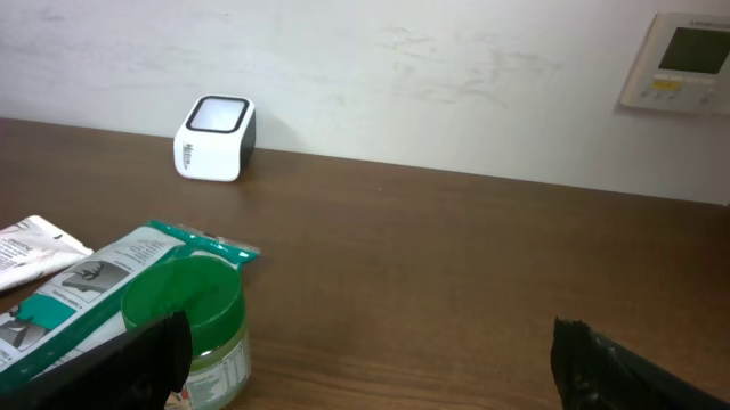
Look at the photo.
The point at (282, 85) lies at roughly 58.4 centimeters from the camera.
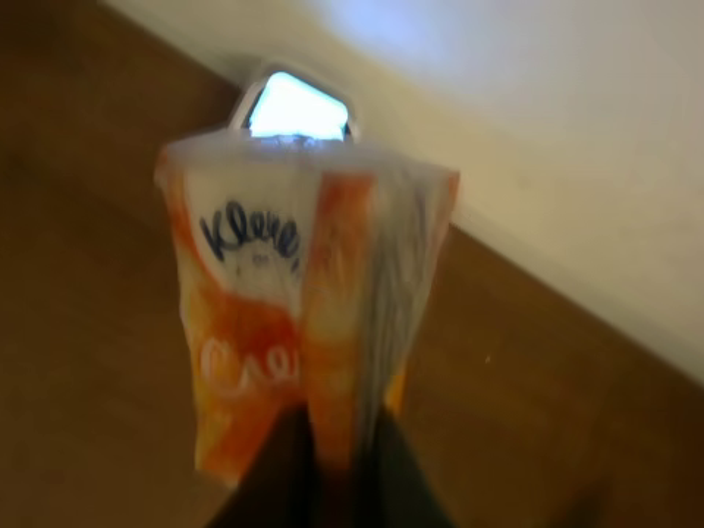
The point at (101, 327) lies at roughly 33.4 centimeters from the camera.
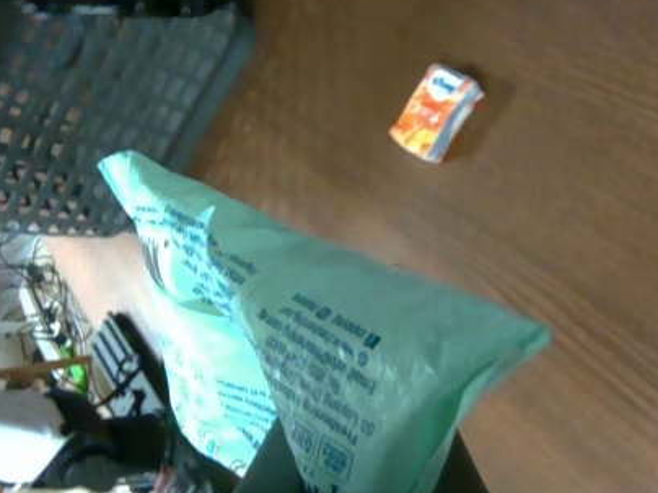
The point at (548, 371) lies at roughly 38.6 centimeters from the camera.
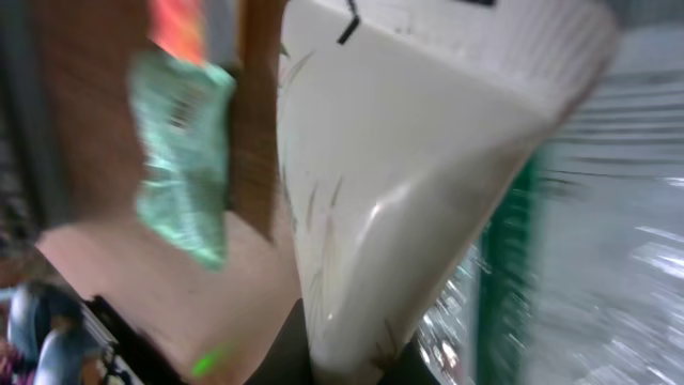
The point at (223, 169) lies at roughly 21.7 centimeters from the camera.
